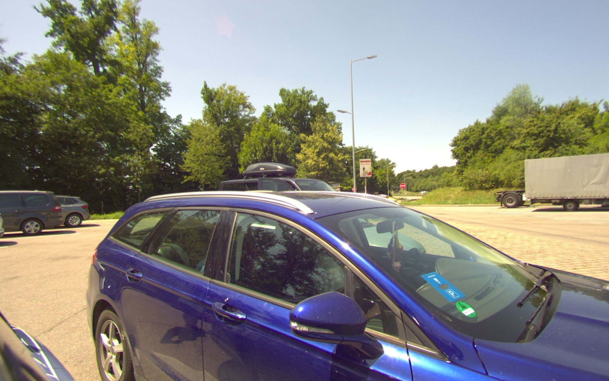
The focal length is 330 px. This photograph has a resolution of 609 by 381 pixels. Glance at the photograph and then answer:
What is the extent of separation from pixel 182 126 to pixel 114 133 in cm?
2008

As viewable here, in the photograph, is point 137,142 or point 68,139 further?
point 137,142

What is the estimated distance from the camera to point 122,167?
94.8ft

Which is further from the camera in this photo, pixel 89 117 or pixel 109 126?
pixel 89 117

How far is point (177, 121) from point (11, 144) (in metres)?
21.9

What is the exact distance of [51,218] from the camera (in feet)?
42.8

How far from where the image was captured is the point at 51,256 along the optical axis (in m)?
8.17

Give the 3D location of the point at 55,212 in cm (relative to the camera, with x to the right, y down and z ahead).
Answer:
(-999, 87, 1317)

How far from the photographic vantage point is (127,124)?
31.1 metres

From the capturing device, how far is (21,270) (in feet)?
21.9

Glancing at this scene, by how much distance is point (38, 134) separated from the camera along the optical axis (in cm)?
2607

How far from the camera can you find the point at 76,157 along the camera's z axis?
93.8 feet

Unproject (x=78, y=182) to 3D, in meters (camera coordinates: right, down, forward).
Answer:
(-18.65, -0.67, 27.16)

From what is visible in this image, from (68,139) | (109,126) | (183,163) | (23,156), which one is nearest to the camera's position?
(23,156)

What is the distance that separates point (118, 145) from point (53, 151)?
171 inches

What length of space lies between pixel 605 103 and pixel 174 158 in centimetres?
4860

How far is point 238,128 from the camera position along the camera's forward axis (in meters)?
50.3

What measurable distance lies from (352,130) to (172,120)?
2732cm

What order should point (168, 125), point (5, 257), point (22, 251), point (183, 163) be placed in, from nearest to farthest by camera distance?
point (5, 257)
point (22, 251)
point (183, 163)
point (168, 125)

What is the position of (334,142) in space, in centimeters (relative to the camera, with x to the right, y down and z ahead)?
(223, -341, 2434)

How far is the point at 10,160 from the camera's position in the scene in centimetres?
2098

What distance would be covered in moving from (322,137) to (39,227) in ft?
57.2

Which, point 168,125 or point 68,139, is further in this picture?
point 168,125
